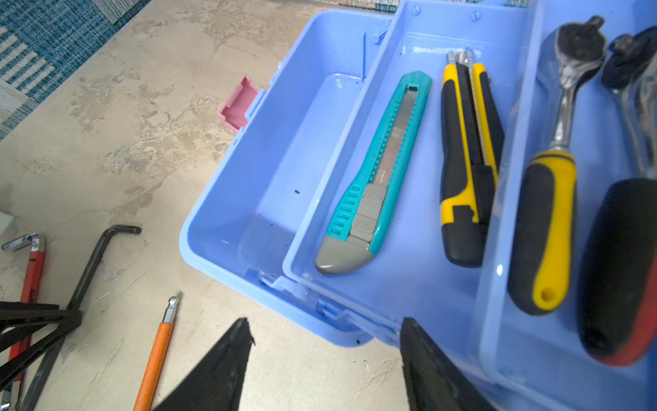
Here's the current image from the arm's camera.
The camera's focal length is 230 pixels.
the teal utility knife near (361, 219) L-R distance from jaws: Right by 2.3 cm
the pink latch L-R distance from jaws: Left by 8.4 cm
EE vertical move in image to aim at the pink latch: Up
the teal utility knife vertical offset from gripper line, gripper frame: Up by 1.7 cm
